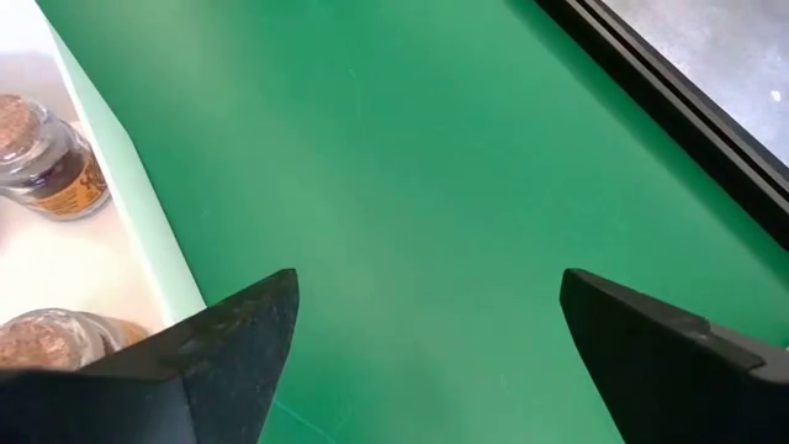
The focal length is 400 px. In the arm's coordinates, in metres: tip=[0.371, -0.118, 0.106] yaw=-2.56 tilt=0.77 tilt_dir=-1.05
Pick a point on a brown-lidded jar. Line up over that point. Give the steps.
Brown-lidded jar: at (51, 173)
Going straight down, the gripper lands at: (399, 338)
Error right in the picture ~ -0.157 m
Error up in the picture ~ 0.060 m
Picture right, in the arm's axes = (cos(yaw), sin(yaw)) = (cos(-2.56), sin(-2.56)) = (-0.836, -0.549)
Picture up, in the arm's axes = (-sin(yaw), cos(yaw)) = (0.549, -0.836)
Move = error right * picture right + error up * picture up = -0.157 * (-0.836, -0.549) + 0.060 * (0.549, -0.836) = (0.164, 0.036) m
New position = tip + move = (0.371, -0.118) + (0.164, 0.036) = (0.535, -0.082) m
Distance to move = sqrt(0.164**2 + 0.036**2) = 0.168 m
Lined up to begin with (within 0.02 m)? 0.168 >= 0.02, so no
